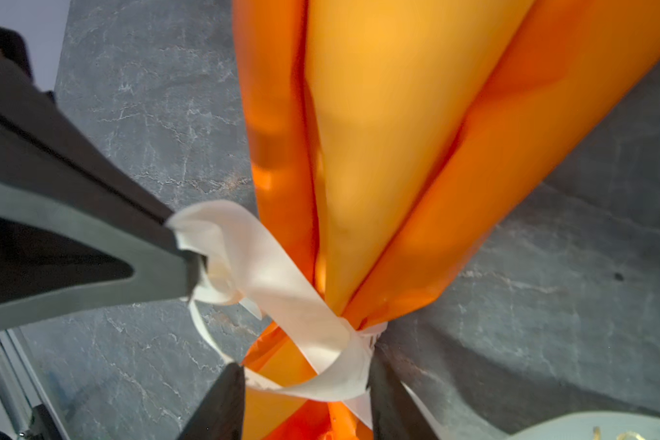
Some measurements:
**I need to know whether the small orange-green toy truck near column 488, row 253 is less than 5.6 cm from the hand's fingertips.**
I can't tell, because I don't see any small orange-green toy truck.

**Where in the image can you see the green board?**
There isn't a green board in this view.

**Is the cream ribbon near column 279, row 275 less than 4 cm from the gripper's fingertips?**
yes

